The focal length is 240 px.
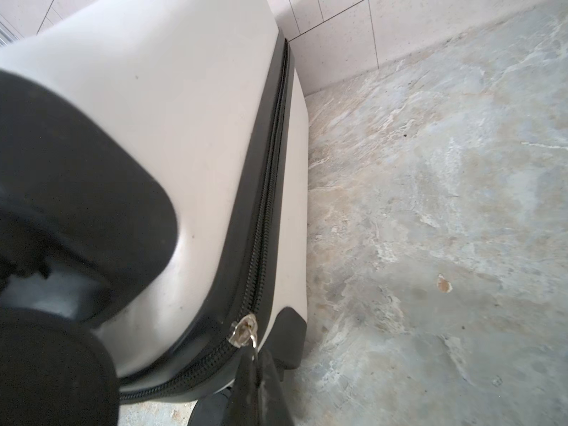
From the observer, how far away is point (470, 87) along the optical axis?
282mm

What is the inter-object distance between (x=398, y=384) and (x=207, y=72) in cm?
20.5

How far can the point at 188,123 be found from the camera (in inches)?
3.71

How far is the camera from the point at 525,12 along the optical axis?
314 mm

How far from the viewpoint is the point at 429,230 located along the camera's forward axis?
20.9 centimetres

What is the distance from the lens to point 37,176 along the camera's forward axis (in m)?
0.051

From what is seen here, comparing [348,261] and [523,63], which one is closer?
[348,261]

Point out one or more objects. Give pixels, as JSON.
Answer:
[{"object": "black zipper band", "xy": [269, 206]}]

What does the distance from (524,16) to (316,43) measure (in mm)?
233

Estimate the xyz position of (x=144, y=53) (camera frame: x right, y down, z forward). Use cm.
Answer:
(-5.5, -5.8, 8.9)

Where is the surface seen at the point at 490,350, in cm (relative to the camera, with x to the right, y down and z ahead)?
(11.8, 7.5, 15.2)

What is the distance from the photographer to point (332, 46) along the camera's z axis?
0.410m

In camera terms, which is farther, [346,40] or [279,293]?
[346,40]

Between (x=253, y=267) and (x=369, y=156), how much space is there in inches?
8.69

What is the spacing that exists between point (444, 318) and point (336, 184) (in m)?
0.154

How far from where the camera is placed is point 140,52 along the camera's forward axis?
0.088 metres

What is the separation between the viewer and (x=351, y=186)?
27.1cm

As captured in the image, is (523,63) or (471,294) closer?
(471,294)
